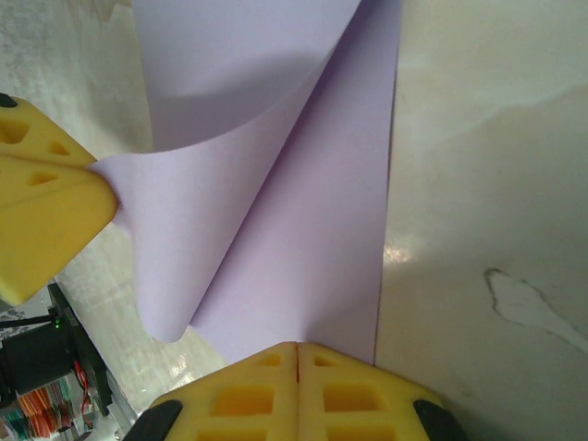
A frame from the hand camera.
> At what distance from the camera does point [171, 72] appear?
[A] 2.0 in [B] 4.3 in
[B]
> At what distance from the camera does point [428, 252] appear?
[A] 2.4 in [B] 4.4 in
[A]
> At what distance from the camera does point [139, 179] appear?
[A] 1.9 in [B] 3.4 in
[B]
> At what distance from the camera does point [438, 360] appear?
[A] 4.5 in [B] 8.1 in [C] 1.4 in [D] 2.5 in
[D]
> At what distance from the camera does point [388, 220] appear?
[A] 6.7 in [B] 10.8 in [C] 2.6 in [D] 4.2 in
[C]
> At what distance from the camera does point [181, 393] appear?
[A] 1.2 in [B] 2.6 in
[B]
